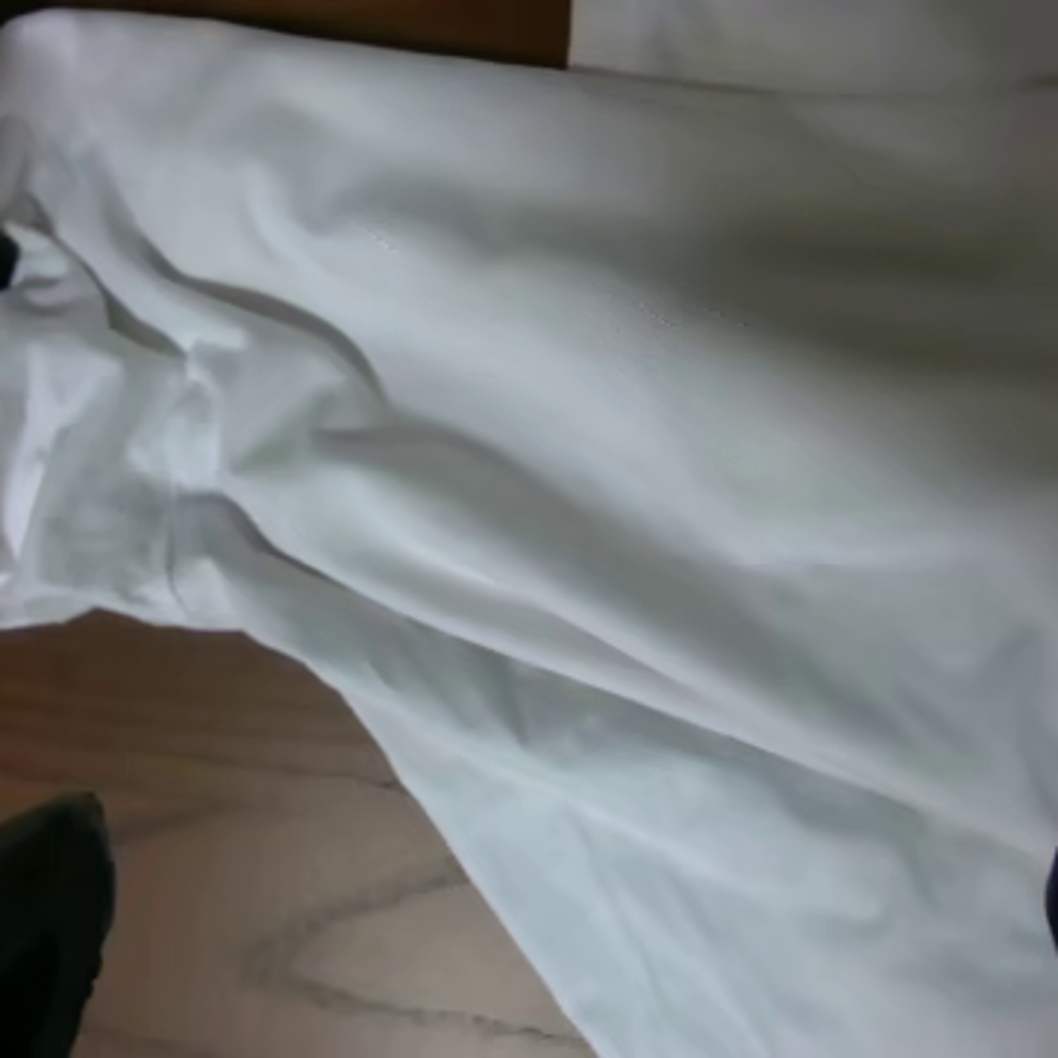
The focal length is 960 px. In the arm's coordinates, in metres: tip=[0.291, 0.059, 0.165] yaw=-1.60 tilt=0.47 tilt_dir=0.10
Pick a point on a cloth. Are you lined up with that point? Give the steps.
Cloth: pixel (853, 474)
Where the gripper would land: (624, 673)
Error right in the picture ≈ 0.063 m
Error up in the picture ≈ 0.056 m
Picture right, in the arm's axes = (cos(yaw), sin(yaw)) = (cos(-1.60), sin(-1.60)) = (-0.029, -1.000)
Picture up, in the arm's axes = (-sin(yaw), cos(yaw)) = (1.000, -0.029)
Move = error right × picture right + error up × picture up = 0.063 × (-0.029, -1.000) + 0.056 × (1.000, -0.029) = (0.054, -0.065) m
Goal = tip + move = (0.291, 0.059) + (0.054, -0.065) = (0.345, -0.006) m
Distance to move = √(0.054² + (-0.065)²) = 0.085 m
Lined up (within 0.02 m)? 0.085 ≥ 0.02, so no
